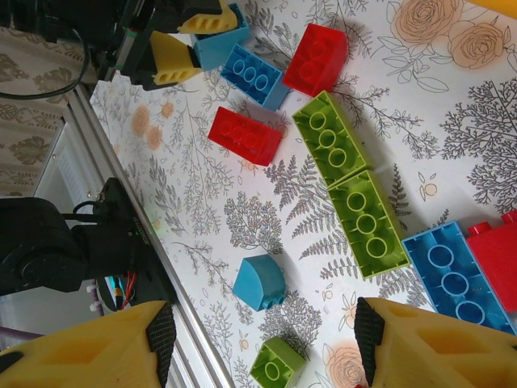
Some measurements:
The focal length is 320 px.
* **sensor-to-curved blue lego located at (260, 282) distance (centimetres):** 23.9
* **distance camera to the red brick located at (244, 135) (centimetres):** 26.8
* **the red brick located at (244, 135) - width (centimetres):** 3.3
* **the curved blue lego located at (260, 282)_width (centimetres):** 4.3
* **measured depth of the small green lego located at (275, 368) (centimetres):** 24.5
* **dist the small green lego located at (275, 368) to the red brick located at (244, 135) (centimetres):** 18.9
